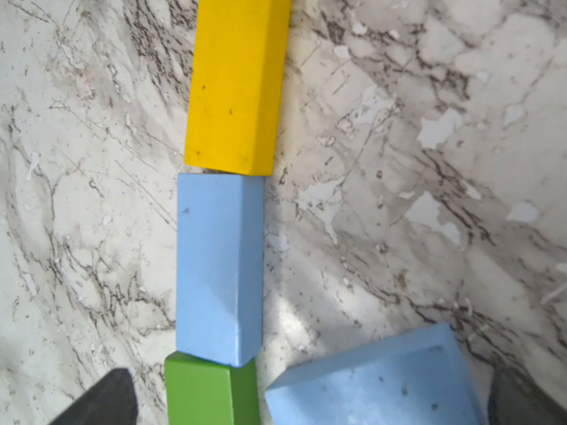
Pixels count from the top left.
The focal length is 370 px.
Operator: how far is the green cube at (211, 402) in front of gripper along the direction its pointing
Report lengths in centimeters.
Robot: 2.0
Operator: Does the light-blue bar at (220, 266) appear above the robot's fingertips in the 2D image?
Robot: Yes
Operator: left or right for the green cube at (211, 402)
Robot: left
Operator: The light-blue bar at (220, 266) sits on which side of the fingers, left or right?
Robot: left
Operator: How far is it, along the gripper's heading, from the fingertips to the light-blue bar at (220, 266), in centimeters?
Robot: 3.8
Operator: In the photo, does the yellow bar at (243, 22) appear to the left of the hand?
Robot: Yes
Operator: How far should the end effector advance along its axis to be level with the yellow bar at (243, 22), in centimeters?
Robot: 6.6
